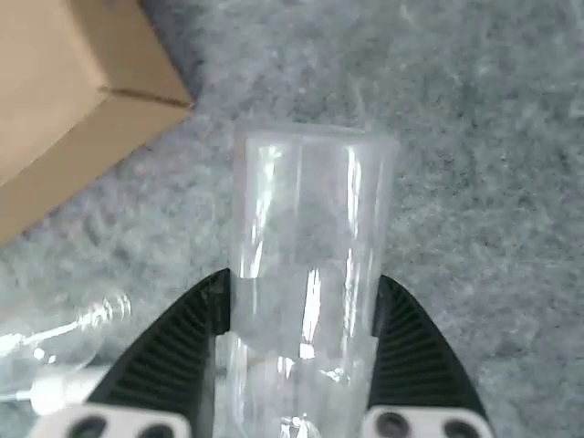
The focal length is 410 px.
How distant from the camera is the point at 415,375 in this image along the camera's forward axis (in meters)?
0.090

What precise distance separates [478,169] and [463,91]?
2.8 cm

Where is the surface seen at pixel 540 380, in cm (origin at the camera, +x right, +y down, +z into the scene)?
(9.9, 6.4, 16.2)

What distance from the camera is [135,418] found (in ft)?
0.247

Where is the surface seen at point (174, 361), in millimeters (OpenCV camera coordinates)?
(-26, 33, 94)

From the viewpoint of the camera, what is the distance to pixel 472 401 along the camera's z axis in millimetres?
82

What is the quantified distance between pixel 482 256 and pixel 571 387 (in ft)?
0.211

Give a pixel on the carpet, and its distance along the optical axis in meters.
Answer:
(474, 137), 0.146 meters

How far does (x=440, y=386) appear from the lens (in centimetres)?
8.7

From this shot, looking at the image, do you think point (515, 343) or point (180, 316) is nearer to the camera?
point (180, 316)

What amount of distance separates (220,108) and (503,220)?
4.60 inches

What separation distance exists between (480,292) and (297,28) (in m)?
0.122

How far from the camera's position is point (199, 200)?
0.602ft

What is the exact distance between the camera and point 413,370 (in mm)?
91

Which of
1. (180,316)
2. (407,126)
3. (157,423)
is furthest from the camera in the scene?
(407,126)

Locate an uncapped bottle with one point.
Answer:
[310, 201]

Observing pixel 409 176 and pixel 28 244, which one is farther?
pixel 28 244

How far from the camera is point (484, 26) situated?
137 mm

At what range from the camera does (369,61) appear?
0.489 feet
